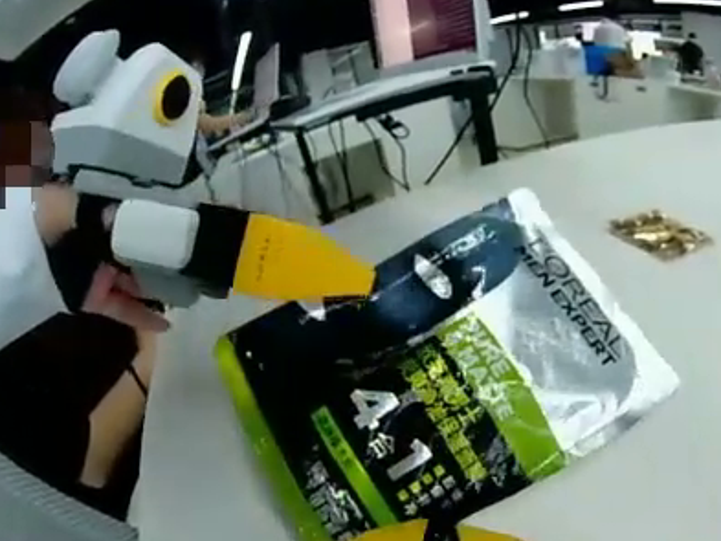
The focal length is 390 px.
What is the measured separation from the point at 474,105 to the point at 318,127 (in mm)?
338

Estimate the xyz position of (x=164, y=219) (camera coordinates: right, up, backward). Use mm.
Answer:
(-68, 20, -121)

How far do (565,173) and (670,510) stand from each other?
0.376m

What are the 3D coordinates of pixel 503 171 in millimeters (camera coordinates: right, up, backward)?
(162, 123, -428)

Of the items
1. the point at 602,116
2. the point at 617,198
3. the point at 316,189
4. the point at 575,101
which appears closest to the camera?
the point at 617,198

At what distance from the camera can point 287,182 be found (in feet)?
5.328

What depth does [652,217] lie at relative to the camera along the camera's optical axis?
0.240m

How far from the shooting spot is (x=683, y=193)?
0.269 m

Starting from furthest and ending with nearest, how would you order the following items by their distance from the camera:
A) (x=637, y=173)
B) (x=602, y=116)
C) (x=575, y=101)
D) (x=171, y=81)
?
(x=575, y=101) > (x=602, y=116) > (x=637, y=173) > (x=171, y=81)

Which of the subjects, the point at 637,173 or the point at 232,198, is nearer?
the point at 637,173

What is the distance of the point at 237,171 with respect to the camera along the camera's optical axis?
160.1cm

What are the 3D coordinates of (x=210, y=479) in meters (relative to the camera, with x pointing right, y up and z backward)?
(-0.080, -0.097, -0.162)

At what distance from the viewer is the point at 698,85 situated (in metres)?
1.507

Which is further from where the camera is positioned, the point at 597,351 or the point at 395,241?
the point at 395,241

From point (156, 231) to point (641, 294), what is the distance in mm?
230

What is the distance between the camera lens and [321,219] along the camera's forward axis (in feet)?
5.641

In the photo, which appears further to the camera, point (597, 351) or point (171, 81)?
point (171, 81)

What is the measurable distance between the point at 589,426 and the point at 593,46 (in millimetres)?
2998

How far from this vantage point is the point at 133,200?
4.72 inches

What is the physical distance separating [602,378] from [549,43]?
522.3 cm

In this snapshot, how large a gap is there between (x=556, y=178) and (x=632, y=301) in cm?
23.4

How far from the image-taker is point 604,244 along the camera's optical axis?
22.7 centimetres

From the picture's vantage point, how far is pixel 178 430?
20.5cm
